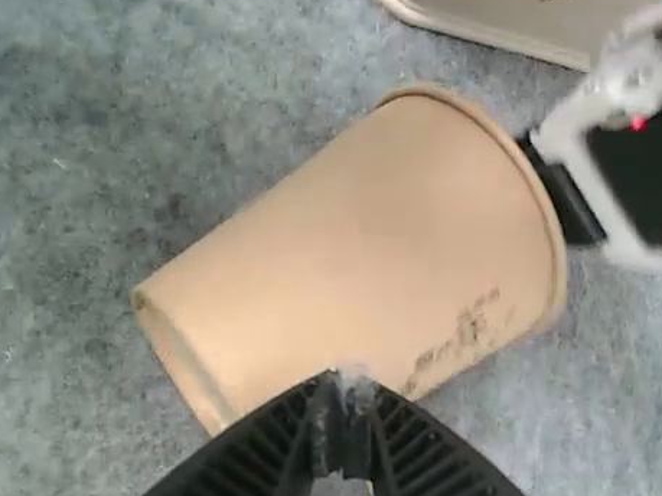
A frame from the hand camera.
Looking at the point at (328, 22) and the point at (127, 274), the one further back is the point at (328, 22).
distance from the point at (328, 22) to the point at (175, 384) is roughly 13cm
From the lens, the point at (380, 90) is about 24cm away.
